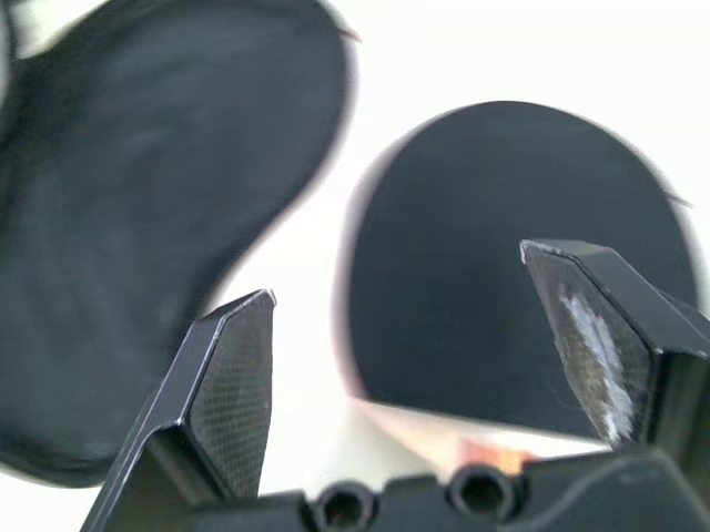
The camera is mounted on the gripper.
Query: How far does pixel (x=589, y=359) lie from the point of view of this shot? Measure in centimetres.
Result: About 7.6 cm.
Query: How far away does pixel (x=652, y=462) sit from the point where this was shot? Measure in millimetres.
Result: About 49 mm.
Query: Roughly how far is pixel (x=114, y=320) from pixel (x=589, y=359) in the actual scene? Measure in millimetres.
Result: About 175 mm.
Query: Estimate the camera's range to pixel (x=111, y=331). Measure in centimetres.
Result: About 17.9 cm.
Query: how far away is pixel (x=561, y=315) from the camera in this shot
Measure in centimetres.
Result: About 8.5 cm.
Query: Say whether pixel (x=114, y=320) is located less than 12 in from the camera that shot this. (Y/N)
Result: Y.
